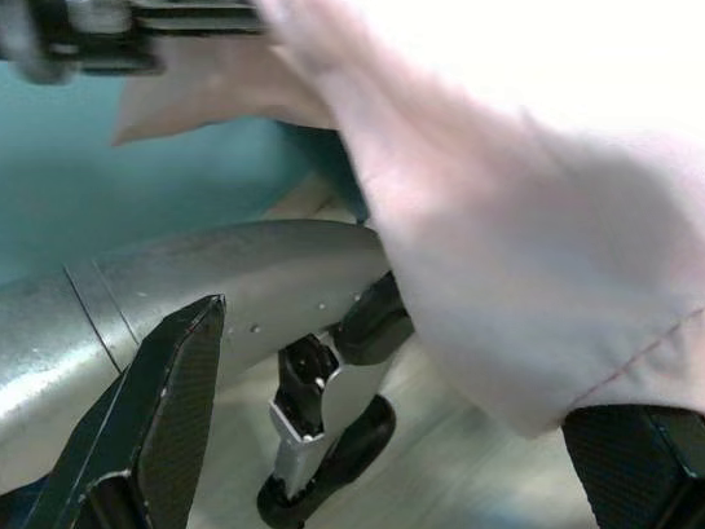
What's the extra depth of pixel (353,462) beyond pixel (536,360)? Roughly is fine.

522 millimetres more distance.

What distance is pixel (638,331) from the camera at? Roughly is fine.

Approximately 78 millimetres.

How far does pixel (525,402) lie from the point of view of this shot? Roughly is fine.

Approximately 86 millimetres.

Work out whether pixel (20,331) or pixel (452,237) is the more distant one.

My answer is pixel (20,331).

Is the separation between pixel (356,326) and the camera under 600 millimetres? (Y/N)

Y.

Estimate, in the real 3D scene, the distance from pixel (353,462) to pixel (356,326). Roughly is fine.

It's about 283 millimetres.

